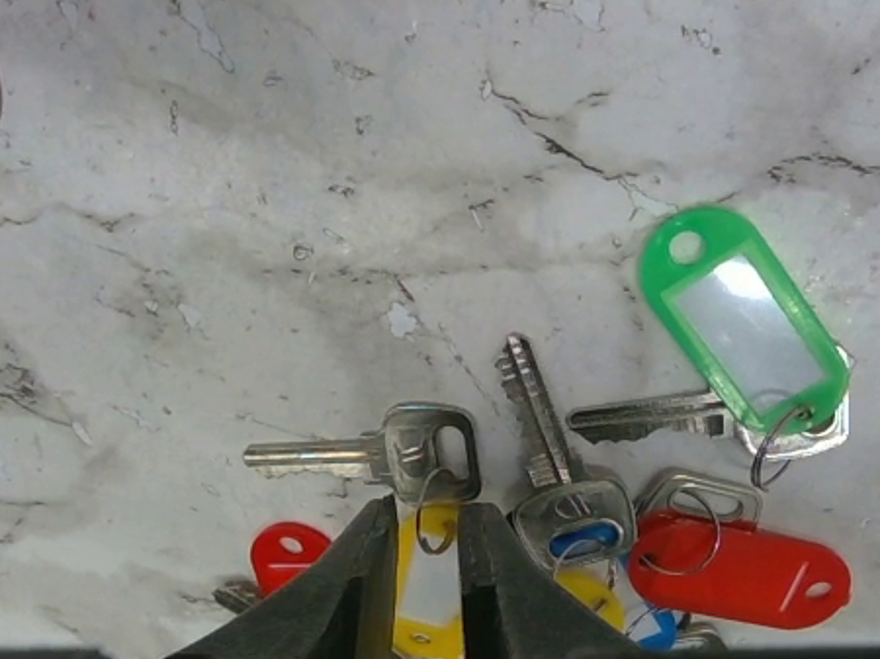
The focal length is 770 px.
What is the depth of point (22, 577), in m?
0.20
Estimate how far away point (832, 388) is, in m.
0.14
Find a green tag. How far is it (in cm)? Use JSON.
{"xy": [718, 288], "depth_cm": 13.6}
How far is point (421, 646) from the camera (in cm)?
19.1
